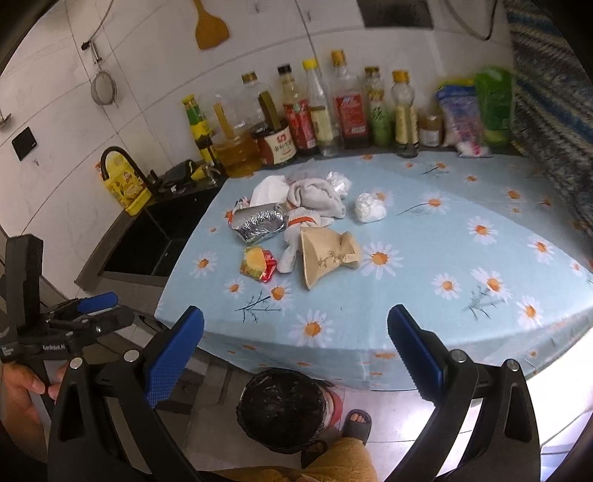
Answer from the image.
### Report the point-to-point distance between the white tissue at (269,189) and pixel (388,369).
approx 14.7 inches

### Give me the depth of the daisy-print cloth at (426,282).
About 9.9 inches from the camera.

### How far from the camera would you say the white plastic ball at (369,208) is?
12.7 inches, roughly.

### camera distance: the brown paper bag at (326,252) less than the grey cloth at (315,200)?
Yes.

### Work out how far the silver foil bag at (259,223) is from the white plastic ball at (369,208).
It comes to 6.7 inches.

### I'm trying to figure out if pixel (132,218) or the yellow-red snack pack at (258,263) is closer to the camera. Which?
The yellow-red snack pack at (258,263) is the nearer one.

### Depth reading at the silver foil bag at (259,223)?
The camera is 14.0 inches from the silver foil bag at (259,223).

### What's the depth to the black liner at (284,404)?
I'd say 23.5 inches.

